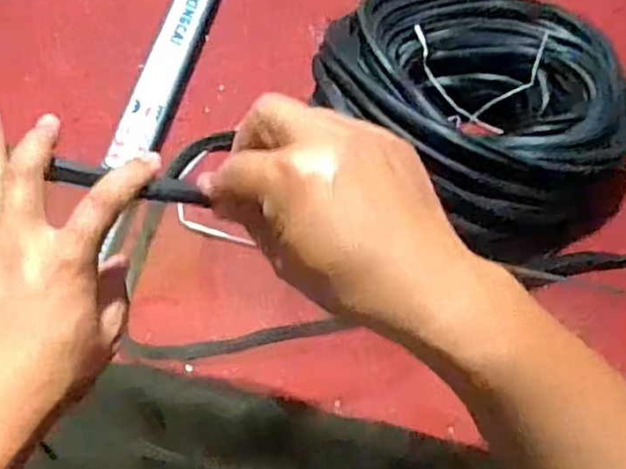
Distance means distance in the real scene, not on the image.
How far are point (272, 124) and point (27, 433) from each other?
8.25 inches

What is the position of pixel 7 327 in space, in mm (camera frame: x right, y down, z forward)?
(-167, 51, 364)

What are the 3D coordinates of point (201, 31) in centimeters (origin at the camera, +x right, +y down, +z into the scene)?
(-14.7, -26.5, 90.8)

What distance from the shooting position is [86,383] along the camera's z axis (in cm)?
38.4

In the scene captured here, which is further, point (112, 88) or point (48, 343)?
point (112, 88)

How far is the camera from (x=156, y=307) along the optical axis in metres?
1.286

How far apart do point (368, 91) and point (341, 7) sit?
0.242 metres

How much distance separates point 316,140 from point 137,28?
640 millimetres

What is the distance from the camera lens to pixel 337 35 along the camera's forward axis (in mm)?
832

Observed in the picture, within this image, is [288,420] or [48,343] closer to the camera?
[48,343]

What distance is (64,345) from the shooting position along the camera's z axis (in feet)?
1.227

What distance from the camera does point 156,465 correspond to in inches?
54.34

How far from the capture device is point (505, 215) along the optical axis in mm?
731

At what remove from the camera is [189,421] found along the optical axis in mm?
1413

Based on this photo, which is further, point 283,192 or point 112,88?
point 112,88

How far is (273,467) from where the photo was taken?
1.386 meters

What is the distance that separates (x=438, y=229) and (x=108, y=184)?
19.7cm

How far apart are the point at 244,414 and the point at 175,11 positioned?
2.752ft

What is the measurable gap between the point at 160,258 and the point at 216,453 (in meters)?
0.443

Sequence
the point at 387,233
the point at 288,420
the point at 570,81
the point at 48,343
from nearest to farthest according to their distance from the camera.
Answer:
the point at 387,233
the point at 48,343
the point at 570,81
the point at 288,420

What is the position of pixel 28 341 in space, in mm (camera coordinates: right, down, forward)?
(-156, 59, 366)

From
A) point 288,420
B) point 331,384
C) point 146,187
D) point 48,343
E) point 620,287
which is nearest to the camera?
point 48,343

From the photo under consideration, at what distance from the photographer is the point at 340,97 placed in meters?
0.790
